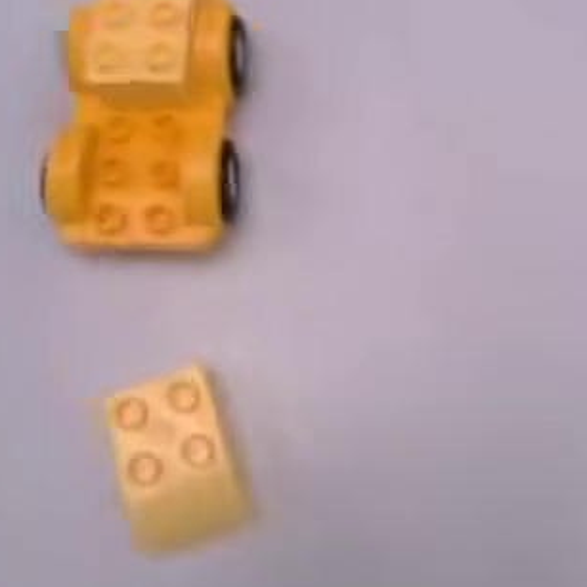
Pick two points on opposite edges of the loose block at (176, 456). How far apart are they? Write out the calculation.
Actual size ≈ 5.1 cm
Edges: (158, 379), (198, 545)
Size in pixels = √((198 - 158)² + (545 - 379)²) = 171 px
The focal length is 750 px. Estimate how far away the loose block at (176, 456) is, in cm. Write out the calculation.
Depth = focal length × actual size / size in pixels = 750 × 5.1 / 171 = 22.4 cm
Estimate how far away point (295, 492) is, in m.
0.231
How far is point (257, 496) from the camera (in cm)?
23.1
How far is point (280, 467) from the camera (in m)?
0.234
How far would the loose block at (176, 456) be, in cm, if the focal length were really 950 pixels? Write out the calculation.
Depth = focal length × actual size / size in pixels = 950 × 5.1 / 171 = 28.3 cm
